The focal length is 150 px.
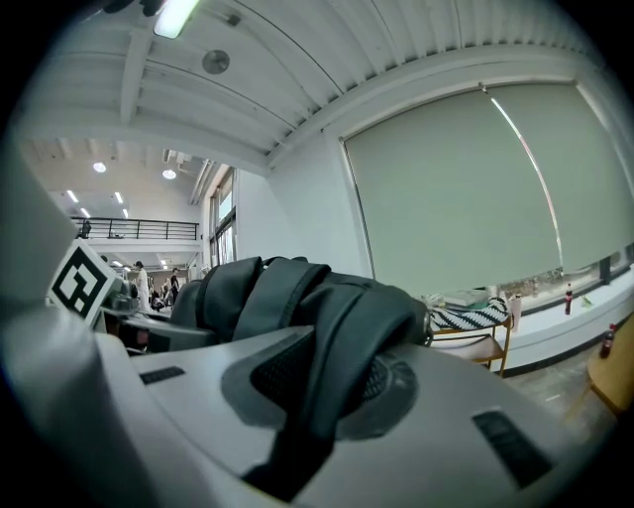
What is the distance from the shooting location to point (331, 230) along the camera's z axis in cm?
147.4

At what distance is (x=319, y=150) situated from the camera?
4.987 feet

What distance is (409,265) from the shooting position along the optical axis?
119.0cm

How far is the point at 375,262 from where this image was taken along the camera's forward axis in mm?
1385

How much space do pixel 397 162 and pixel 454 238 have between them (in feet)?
2.793

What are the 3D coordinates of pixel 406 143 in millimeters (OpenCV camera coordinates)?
(840, -1043, 1115)

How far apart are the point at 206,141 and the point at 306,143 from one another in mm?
1253

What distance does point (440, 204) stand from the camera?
100.9cm

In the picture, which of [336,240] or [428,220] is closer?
[428,220]

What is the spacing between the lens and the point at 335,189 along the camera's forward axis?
1438 mm

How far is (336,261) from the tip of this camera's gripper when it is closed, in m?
1.355

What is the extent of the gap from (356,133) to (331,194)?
819mm

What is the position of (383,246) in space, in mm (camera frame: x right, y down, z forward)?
(612, -57, 1333)

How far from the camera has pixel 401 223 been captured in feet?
4.009

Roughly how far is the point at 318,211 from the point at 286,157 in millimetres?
974

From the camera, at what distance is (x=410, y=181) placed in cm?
114.3

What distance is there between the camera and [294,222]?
1.731 meters

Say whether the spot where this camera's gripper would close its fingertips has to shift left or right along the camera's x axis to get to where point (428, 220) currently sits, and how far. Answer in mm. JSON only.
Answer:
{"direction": "right", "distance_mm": 932}

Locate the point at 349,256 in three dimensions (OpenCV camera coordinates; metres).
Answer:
(0.286, 0.036, 1.374)

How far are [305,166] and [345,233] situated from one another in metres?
0.967

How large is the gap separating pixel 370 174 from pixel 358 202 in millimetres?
327

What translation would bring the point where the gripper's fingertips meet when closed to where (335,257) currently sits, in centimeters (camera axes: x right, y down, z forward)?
(17.2, -0.6, 135.0)

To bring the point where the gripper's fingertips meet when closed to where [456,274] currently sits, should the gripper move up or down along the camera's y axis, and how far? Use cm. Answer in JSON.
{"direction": "down", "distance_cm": 12.2}

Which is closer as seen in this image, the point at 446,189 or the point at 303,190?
the point at 446,189

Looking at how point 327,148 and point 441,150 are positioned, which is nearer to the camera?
point 441,150
